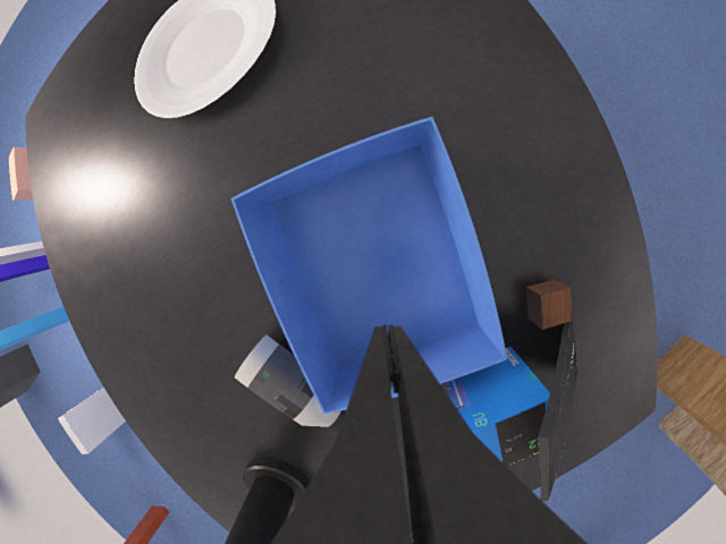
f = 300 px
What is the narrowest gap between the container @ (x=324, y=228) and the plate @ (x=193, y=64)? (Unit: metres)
0.11 m

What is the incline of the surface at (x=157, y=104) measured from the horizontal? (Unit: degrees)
21 deg

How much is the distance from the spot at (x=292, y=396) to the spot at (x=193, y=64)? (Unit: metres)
0.35 m

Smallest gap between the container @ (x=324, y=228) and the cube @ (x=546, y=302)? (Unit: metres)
0.05 m

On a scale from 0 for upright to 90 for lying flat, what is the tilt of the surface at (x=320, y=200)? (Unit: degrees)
90 deg

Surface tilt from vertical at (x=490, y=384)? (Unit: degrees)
0 deg

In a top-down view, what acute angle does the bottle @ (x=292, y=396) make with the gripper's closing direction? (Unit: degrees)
37 deg

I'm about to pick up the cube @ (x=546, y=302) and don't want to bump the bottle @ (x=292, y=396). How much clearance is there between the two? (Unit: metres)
0.19 m

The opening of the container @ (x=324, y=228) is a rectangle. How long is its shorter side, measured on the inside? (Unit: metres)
0.14 m

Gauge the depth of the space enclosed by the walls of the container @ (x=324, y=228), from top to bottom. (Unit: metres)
0.07 m

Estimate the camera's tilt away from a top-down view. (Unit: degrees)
12 deg

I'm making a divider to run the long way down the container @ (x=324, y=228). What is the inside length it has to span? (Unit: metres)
0.17 m

